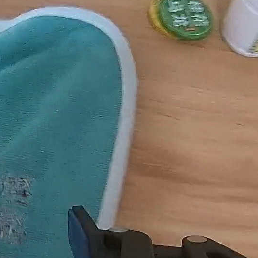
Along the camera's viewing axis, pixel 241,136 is 215 millimeters out.
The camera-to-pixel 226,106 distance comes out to 221 millimeters.
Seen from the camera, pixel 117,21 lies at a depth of 235 millimeters.
